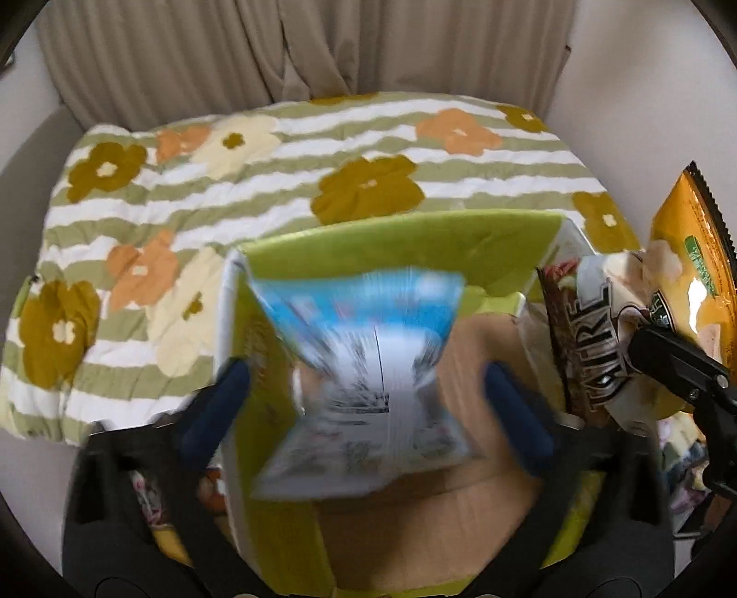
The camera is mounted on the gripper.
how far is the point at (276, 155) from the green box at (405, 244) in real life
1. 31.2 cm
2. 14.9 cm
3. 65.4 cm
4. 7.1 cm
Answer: 3.
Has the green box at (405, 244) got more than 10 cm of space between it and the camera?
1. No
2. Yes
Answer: 2.
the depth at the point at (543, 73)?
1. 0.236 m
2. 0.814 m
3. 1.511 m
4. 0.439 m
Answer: 2.
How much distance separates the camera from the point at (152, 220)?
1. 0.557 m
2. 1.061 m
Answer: 1.
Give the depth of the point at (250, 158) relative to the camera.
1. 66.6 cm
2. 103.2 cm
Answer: 1.
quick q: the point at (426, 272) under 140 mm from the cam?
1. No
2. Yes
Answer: 1.
